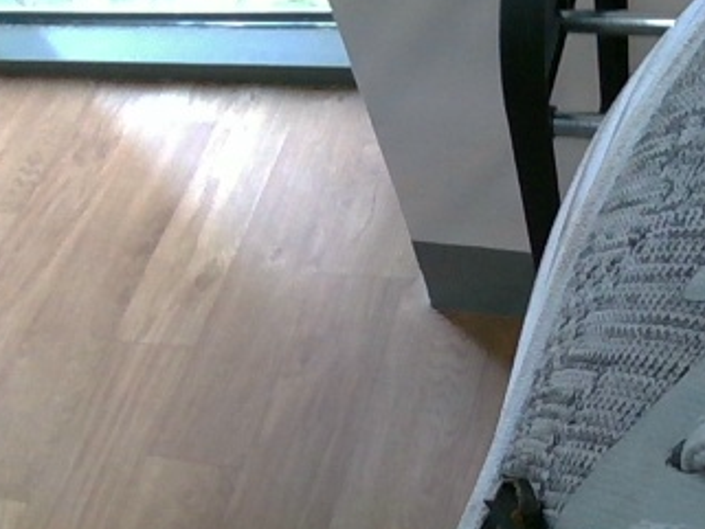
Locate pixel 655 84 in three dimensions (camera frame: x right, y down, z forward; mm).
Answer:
(41, -24, 116)

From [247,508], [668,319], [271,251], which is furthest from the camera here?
[271,251]

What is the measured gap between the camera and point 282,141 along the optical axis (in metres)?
1.169

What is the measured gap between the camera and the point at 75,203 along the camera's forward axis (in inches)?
47.27

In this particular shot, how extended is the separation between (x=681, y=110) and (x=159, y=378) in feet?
2.984

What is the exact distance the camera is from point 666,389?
8.1cm

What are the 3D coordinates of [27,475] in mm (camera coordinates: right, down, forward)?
(-334, 220, 940)

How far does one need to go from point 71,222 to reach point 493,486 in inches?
45.22

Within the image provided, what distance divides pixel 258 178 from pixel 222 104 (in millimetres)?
172

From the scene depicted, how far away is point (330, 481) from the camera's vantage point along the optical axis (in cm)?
82.8

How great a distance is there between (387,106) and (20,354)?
601 mm

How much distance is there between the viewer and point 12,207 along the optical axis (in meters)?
1.230

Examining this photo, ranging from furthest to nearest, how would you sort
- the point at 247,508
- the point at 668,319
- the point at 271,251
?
1. the point at 271,251
2. the point at 247,508
3. the point at 668,319

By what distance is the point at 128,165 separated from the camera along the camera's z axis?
3.998 feet

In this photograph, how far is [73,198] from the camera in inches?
47.58

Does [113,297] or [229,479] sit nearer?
[229,479]

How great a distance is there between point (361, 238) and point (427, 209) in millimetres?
278

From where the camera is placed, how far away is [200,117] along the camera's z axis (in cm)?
124.6

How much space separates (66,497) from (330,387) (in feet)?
0.938

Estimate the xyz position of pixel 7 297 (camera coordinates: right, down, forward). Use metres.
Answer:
(-0.415, 0.042, 1.121)

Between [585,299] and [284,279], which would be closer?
[585,299]

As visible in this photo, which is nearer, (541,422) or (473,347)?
(541,422)

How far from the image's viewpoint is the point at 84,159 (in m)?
1.254
